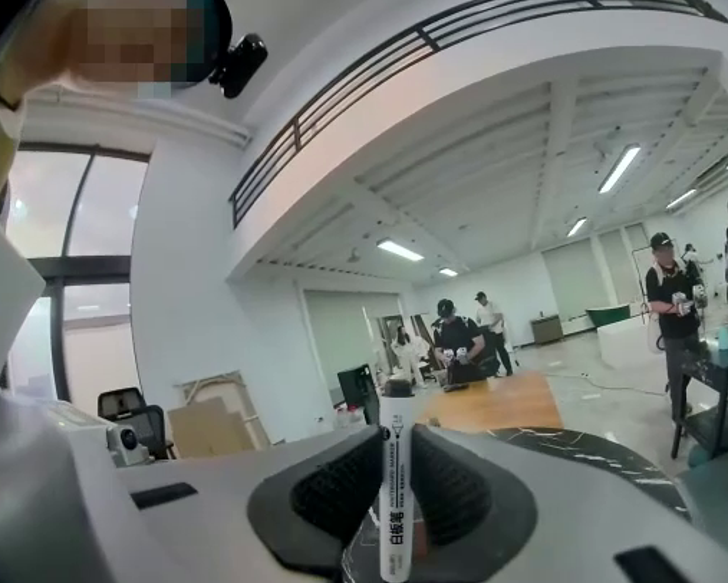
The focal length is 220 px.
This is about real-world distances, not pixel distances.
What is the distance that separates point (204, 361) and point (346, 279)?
3.073 m

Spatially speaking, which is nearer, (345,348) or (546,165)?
(546,165)

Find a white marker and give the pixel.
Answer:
(394, 510)

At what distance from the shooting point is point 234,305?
2873mm

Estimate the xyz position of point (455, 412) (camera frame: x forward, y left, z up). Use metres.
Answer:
(1.375, -0.675, -0.908)

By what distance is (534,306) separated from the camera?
468.1 cm

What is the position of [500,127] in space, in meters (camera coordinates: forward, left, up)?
(1.495, -1.156, 1.528)

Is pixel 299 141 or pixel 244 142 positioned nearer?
pixel 299 141

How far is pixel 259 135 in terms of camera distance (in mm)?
3144

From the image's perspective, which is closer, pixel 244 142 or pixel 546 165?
pixel 546 165

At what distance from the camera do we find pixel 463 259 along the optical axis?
5183 millimetres

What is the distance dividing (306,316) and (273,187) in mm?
2201

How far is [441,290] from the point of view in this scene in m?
5.947

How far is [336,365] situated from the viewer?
3.885m

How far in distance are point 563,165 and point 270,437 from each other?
5.221 metres

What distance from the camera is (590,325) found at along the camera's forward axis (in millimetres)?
3851

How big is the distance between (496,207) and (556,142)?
1.501 meters

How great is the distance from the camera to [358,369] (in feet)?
11.621
